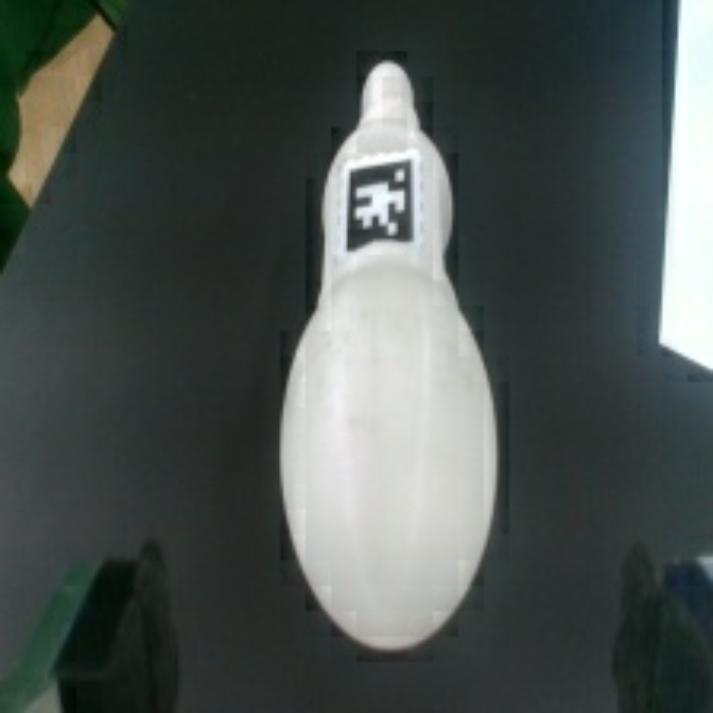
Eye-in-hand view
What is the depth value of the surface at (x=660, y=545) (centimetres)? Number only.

16.3

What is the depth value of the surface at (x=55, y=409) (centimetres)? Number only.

19.0

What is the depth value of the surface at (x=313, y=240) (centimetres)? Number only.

20.6

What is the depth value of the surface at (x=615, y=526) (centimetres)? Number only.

16.6

